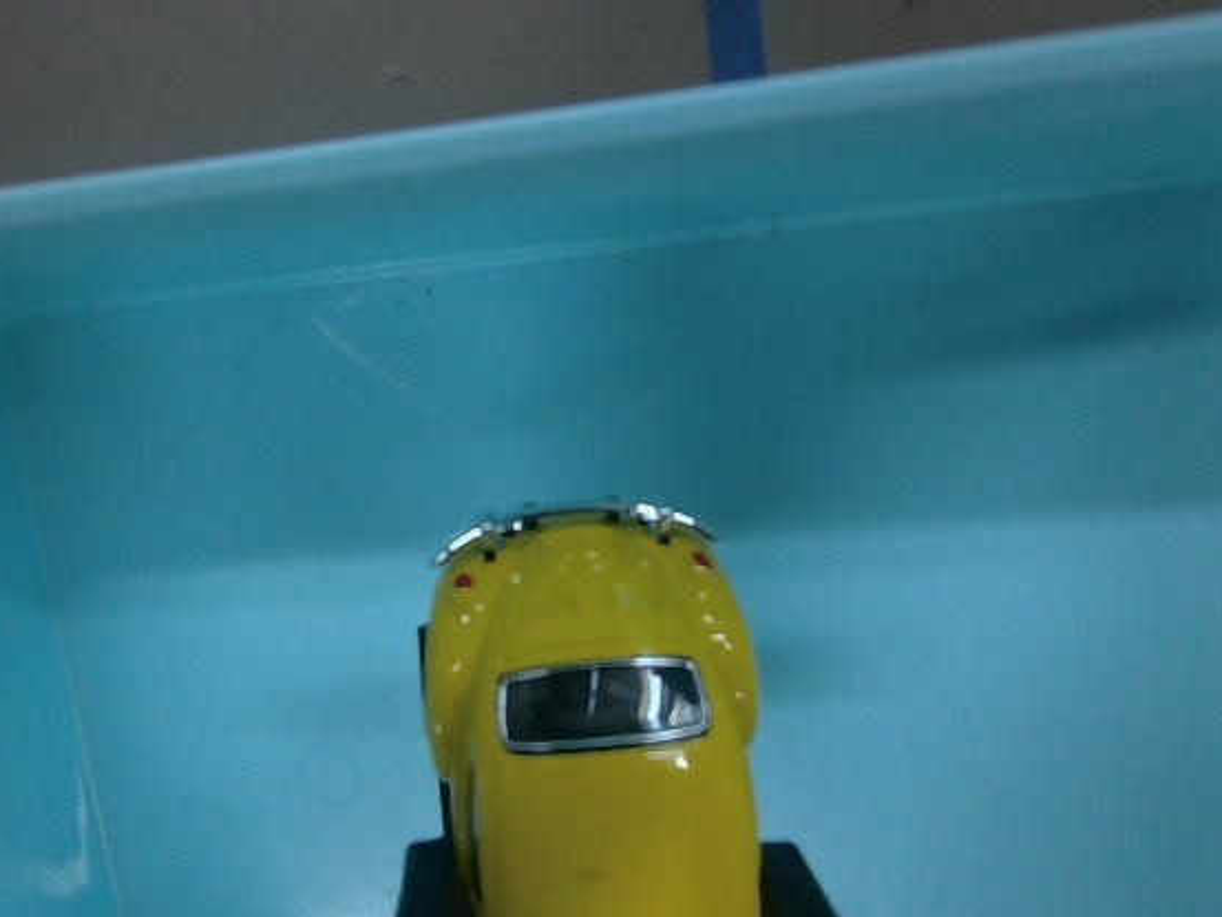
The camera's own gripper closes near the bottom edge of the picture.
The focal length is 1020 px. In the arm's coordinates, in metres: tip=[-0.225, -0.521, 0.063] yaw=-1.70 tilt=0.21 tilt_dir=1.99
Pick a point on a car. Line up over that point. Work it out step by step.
Car: pixel (591, 652)
Spot straight below the gripper: (606, 907)
Error right in the picture ≈ 0.000 m
Error up in the picture ≈ 0.048 m
Picture right, in the arm's axes = (cos(yaw), sin(yaw)) = (cos(-1.70), sin(-1.70)) = (-0.129, -0.992)
Picture up, in the arm's axes = (-sin(yaw), cos(yaw)) = (0.992, -0.129)
Move = error right × picture right + error up × picture up = 0.000 × (-0.129, -0.992) + 0.048 × (0.992, -0.129) = (0.048, -0.006) m
Target = tip + move = (-0.225, -0.521) + (0.048, -0.006) = (-0.177, -0.527) m
Length of the move = √(0.048² + (-0.006)²) = 0.048 m
Lined up already (within 0.02 m)? 0.048 ≥ 0.02, so no
